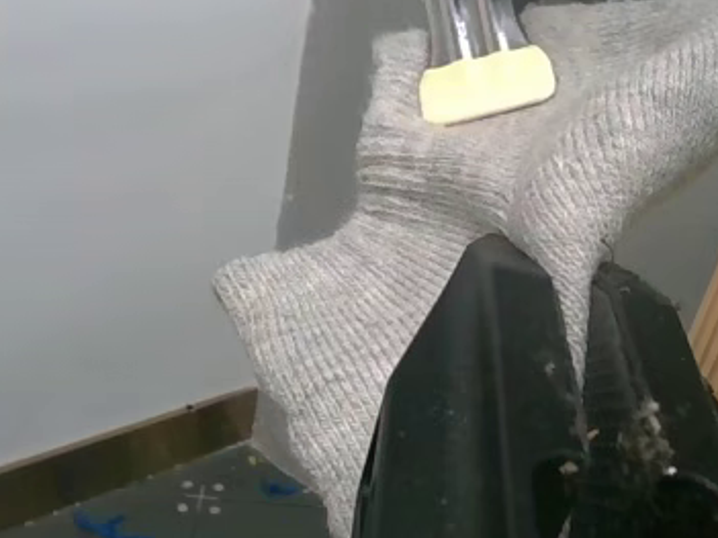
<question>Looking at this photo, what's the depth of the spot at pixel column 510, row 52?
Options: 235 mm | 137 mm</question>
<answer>137 mm</answer>
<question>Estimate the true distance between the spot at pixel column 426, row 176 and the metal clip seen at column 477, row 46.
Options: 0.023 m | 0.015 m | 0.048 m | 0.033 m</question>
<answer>0.033 m</answer>
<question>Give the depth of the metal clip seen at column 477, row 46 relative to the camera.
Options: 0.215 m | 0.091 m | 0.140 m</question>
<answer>0.140 m</answer>
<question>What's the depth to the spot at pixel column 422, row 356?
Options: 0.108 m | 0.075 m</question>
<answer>0.075 m</answer>
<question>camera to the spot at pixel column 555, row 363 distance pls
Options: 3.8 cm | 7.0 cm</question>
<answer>7.0 cm</answer>
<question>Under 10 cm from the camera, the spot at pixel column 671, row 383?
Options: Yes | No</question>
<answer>Yes</answer>
